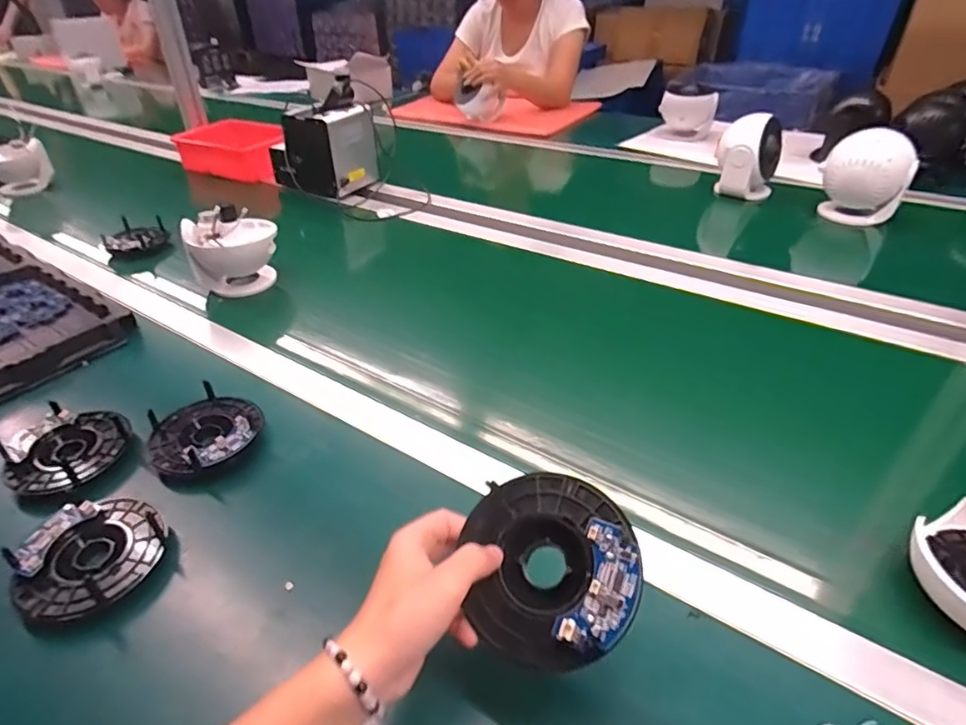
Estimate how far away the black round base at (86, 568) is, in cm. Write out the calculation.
Opposite edges: (14, 607), (154, 507)
Real span ≈ 12.7 cm
Apparent span = √((154 - 14)² + (607 - 507)²) = 172 px
Focal length ≈ 550 px
Distance from the camera = focal length · real span / apparent span = 550 · 12.7 / 172 = 40.6 cm
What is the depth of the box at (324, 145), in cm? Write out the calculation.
Opposite edges: (285, 151), (376, 151)
Real span ≈ 17.9 cm
Apparent span = 376 - 285 = 91 px
Distance from the camera = focal length · real span / apparent span = 550 · 17.9 / 91 = 108.2 cm
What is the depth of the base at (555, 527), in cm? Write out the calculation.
Opposite edges: (549, 472), (549, 672)
Real span ≈ 11.0 cm
Apparent span = 672 - 472 = 200 px
Distance from the camera = focal length · real span / apparent span = 550 · 11.0 / 200 = 30.2 cm
